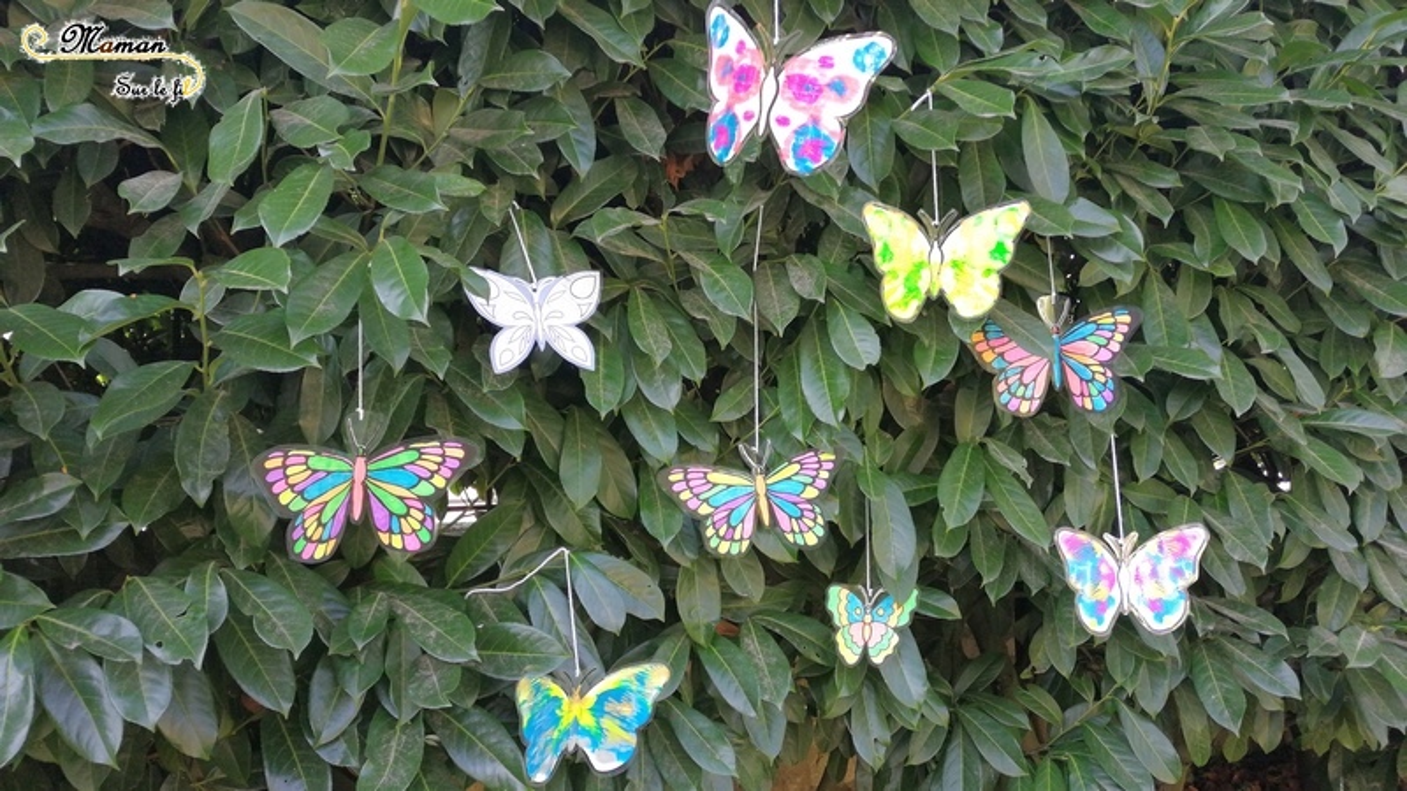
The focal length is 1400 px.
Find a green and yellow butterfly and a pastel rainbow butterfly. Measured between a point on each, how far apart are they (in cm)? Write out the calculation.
Green and yellow butterfly: pixel (943, 259), depth ≈ 139.9 cm
Pastel rainbow butterfly: pixel (361, 493), depth ≈ 126.7 cm
Difference across the image ≈ 59.4 cm
Depth difference = 139.9 - 126.7 = 13.2 cm
Straight-line distance = sqrt(difference across the image^2 + depth difference^2) = sqrt(59.4^2 + 13.2^2) = 60.8 cm
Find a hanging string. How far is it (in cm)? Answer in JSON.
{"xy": [757, 354], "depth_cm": 148.3}
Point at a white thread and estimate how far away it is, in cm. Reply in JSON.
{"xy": [568, 600], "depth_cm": 141.8}
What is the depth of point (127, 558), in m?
1.390
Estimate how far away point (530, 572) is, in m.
1.429
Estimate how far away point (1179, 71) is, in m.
1.638
